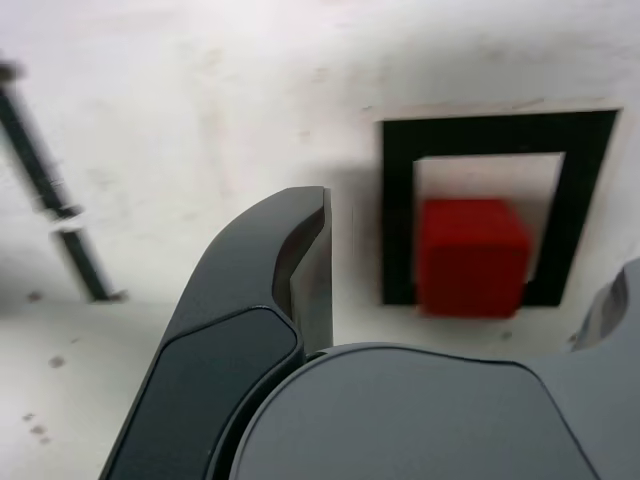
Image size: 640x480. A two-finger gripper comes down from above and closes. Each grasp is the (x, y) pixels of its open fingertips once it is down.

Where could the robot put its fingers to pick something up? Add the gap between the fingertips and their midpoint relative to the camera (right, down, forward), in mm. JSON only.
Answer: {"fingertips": [[392, 246], [532, 244]], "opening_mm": 63, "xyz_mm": [67, 2, 182]}

